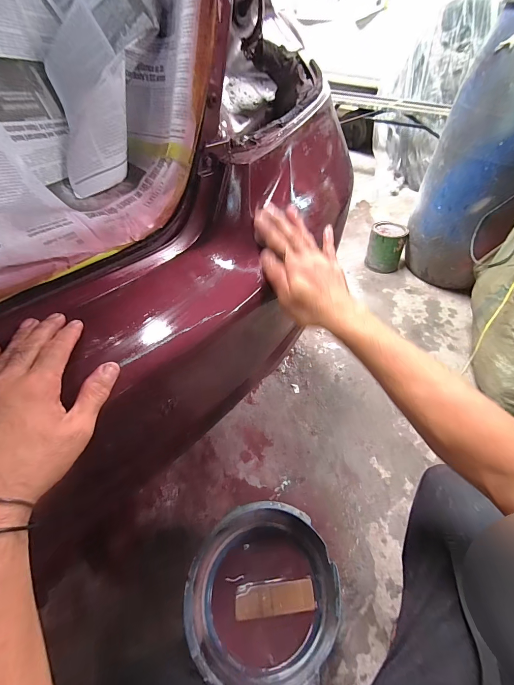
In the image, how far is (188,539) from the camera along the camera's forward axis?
29.71 inches

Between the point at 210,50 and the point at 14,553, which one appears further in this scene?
the point at 210,50

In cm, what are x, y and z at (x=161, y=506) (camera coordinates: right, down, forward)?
(-24.7, 42.5, 81.0)

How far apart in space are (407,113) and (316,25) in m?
0.816

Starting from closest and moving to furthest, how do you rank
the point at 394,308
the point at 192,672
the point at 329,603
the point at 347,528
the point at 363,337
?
the point at 363,337
the point at 192,672
the point at 329,603
the point at 347,528
the point at 394,308

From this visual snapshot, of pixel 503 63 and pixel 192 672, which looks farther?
pixel 503 63

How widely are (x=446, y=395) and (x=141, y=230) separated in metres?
0.405

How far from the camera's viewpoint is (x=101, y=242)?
1.193 feet

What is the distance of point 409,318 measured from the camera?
125.1 cm

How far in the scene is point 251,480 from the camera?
85.4cm

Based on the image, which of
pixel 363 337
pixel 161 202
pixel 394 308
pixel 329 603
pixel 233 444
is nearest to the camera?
pixel 363 337

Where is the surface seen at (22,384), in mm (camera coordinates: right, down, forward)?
(-193, 34, 252)

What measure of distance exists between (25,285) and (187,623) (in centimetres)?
54.9

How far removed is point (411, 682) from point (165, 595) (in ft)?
1.652

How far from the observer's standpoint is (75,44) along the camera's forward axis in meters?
0.363

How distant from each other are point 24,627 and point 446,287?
1582 mm

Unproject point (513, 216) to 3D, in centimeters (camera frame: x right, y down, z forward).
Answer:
(83.1, -41.1, 95.1)

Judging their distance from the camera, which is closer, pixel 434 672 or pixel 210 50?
pixel 210 50

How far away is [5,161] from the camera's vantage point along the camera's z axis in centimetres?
35.1

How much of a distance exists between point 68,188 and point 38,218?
0.081 metres

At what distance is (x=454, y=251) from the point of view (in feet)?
3.885

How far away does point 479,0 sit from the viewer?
1285mm

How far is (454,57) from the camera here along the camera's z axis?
147.0 cm
